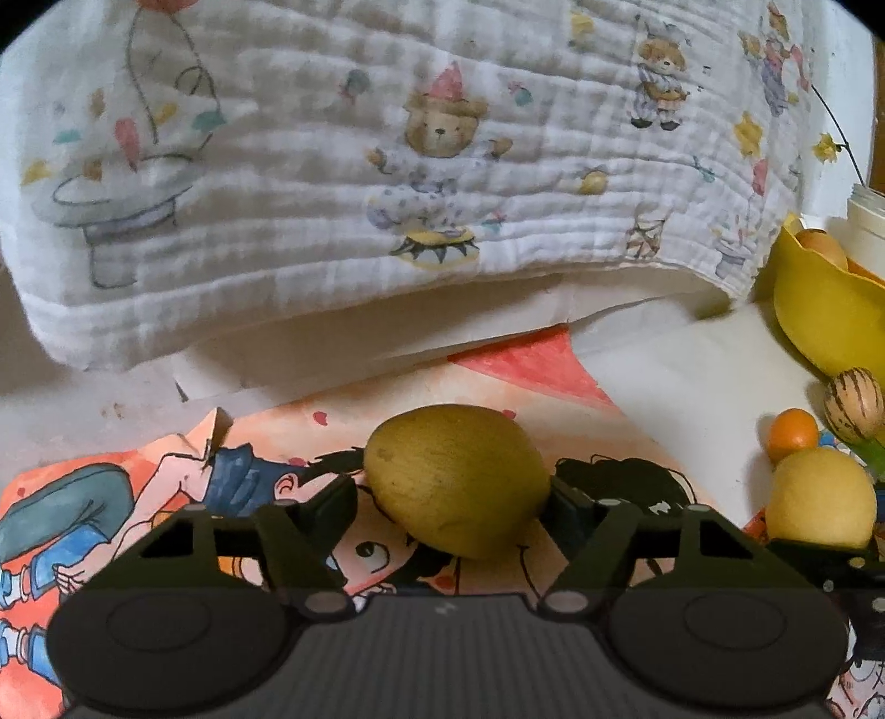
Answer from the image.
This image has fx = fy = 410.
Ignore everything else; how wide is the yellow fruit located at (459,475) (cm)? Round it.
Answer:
6 centimeters.
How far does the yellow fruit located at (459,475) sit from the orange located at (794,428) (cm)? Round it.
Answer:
19 centimeters.
